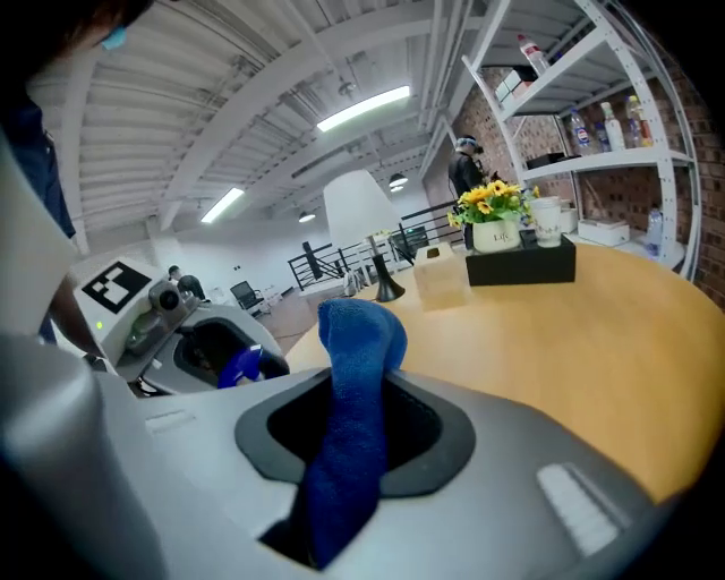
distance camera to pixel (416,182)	424.0 cm
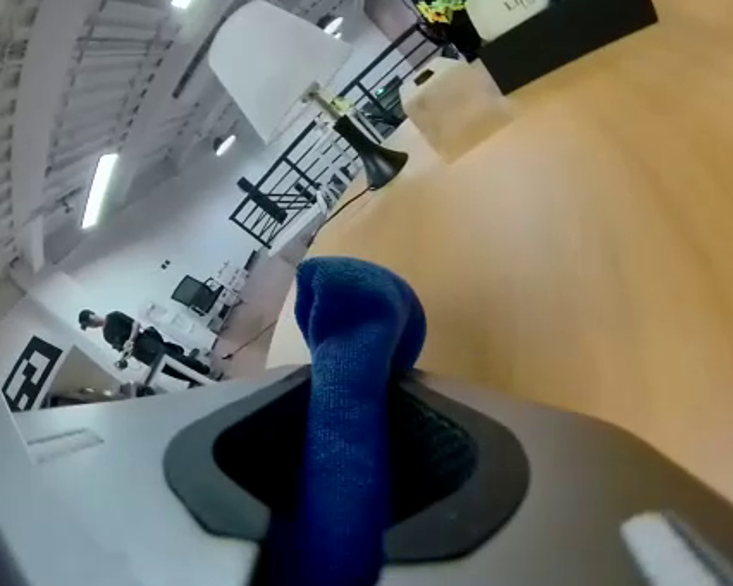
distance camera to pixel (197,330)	345.6 cm
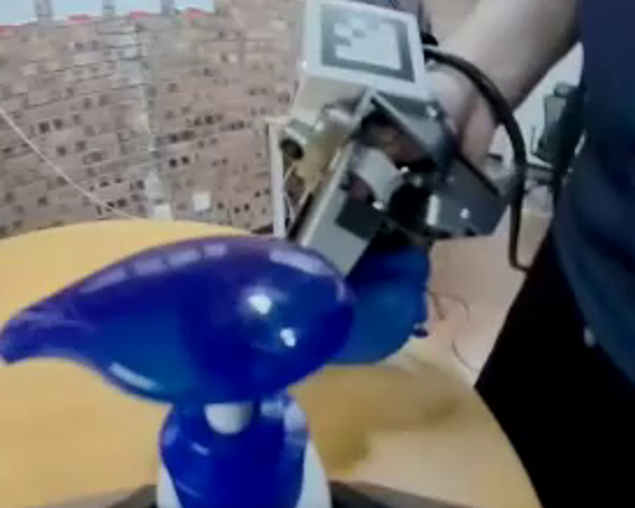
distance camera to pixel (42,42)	102.1 cm
